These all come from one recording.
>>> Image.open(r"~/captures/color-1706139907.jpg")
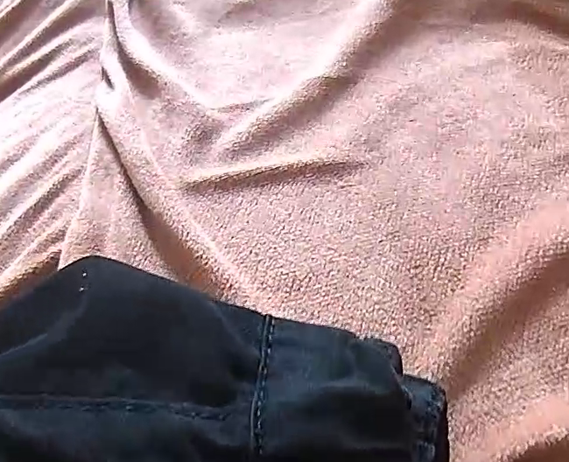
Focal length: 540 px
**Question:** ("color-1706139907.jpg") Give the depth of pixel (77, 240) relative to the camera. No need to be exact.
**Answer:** around 26 centimeters

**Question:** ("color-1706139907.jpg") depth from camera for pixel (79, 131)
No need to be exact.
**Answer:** around 33 centimeters

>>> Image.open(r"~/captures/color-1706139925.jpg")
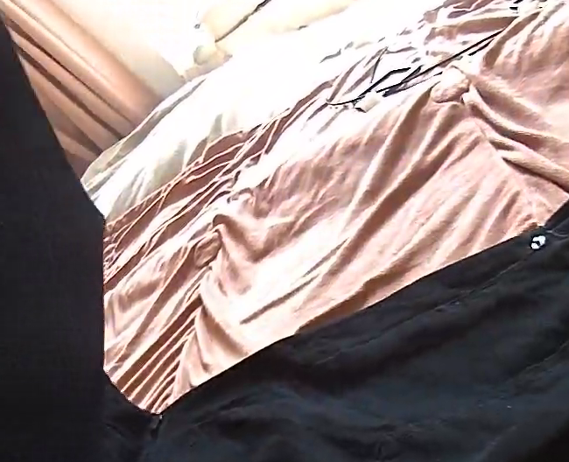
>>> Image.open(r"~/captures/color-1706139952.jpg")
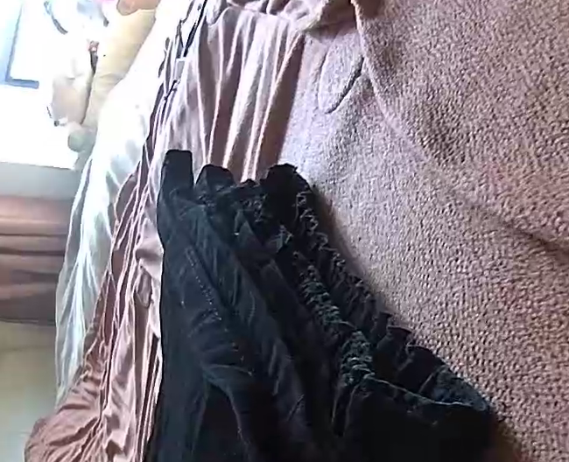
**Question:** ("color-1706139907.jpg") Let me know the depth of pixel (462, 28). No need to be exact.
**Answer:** around 36 centimeters

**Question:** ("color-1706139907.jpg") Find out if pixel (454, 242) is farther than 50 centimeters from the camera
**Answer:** no

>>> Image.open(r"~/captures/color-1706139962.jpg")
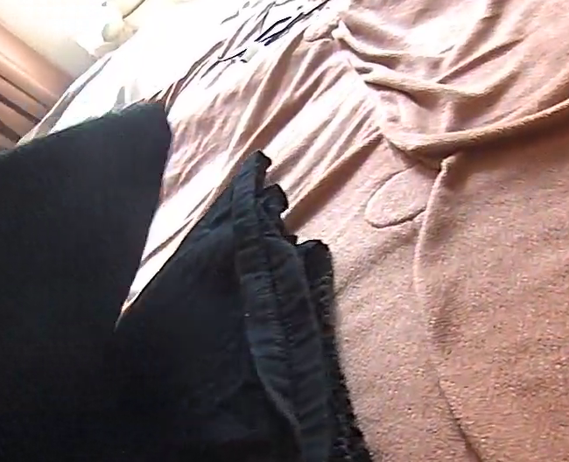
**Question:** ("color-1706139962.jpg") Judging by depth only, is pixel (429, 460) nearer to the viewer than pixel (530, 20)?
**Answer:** yes

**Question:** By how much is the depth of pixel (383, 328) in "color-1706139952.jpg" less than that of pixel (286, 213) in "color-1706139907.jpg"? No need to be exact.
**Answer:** 8 centimeters

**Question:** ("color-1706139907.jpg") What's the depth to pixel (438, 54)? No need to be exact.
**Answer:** around 34 centimeters

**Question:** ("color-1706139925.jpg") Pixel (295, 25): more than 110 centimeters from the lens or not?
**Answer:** yes

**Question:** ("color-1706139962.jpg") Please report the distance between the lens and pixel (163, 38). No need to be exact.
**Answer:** around 150 centimeters

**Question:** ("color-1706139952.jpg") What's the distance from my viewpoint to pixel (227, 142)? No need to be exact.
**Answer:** around 46 centimeters

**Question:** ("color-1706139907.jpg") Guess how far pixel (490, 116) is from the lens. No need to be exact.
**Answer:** around 31 centimeters

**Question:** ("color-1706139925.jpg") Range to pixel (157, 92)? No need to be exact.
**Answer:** around 180 centimeters

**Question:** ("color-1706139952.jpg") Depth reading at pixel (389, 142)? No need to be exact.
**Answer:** around 22 centimeters

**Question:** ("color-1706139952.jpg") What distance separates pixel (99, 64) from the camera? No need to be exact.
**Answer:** around 164 centimeters

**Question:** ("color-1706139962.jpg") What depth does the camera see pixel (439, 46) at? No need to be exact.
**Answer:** around 46 centimeters

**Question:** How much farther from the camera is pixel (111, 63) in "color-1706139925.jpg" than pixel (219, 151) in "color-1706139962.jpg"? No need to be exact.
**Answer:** 111 centimeters

